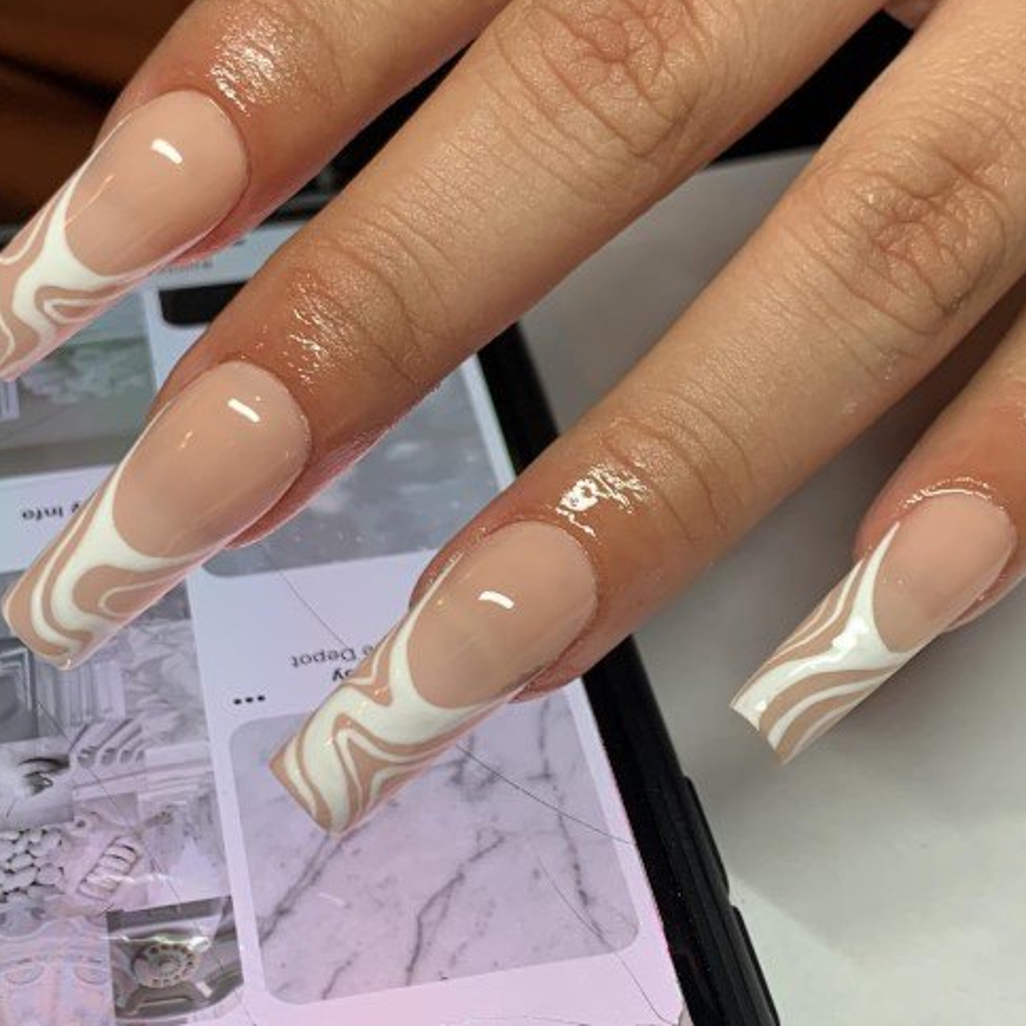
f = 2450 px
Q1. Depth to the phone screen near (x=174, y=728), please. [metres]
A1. 0.189

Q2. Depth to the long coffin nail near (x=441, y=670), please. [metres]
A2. 0.164

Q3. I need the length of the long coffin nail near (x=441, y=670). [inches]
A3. 1.0

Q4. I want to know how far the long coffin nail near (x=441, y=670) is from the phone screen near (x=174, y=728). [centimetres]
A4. 3.3

